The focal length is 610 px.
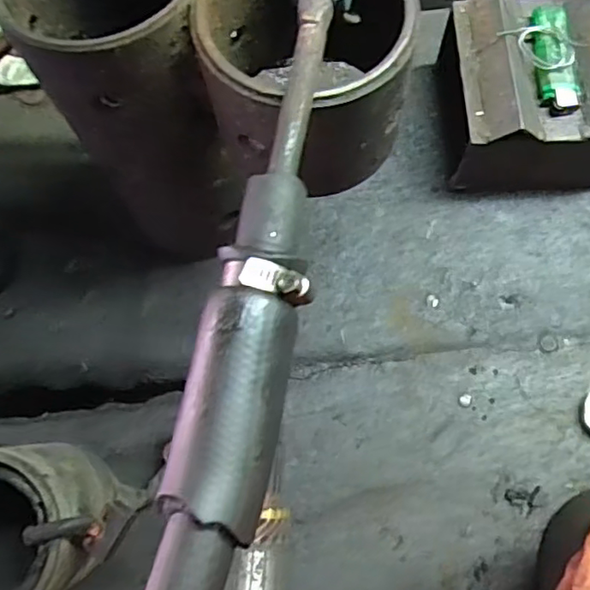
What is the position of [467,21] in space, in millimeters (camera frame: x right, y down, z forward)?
(119, -188, 396)

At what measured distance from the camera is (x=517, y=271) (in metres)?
0.427

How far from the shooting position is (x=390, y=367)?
1.377ft

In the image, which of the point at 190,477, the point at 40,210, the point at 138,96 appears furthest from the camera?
the point at 40,210

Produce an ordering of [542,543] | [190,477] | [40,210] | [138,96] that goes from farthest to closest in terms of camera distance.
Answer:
[40,210] → [542,543] → [138,96] → [190,477]

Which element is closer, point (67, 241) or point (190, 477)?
point (190, 477)

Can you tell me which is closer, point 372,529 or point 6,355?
point 372,529

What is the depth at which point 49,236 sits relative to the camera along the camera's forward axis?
435 millimetres

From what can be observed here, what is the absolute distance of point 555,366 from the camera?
411mm

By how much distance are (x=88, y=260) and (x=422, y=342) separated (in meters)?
0.244

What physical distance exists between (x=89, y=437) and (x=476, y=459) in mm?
250

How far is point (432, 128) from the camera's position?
461mm

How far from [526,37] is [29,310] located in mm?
394

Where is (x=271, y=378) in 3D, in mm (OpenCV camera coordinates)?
(-7, 24, 182)

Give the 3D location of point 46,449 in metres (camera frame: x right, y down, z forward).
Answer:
(-0.137, 0.084, 0.354)

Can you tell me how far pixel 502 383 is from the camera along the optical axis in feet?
1.345

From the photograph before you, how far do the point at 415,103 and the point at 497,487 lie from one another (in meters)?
0.287

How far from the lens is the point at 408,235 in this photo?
17.26 inches

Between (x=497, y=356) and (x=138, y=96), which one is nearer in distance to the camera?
(x=138, y=96)

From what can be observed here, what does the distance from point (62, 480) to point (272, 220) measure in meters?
0.210

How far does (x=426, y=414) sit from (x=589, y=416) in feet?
0.342

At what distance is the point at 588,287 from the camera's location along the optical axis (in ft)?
1.387

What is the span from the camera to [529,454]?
39.8cm
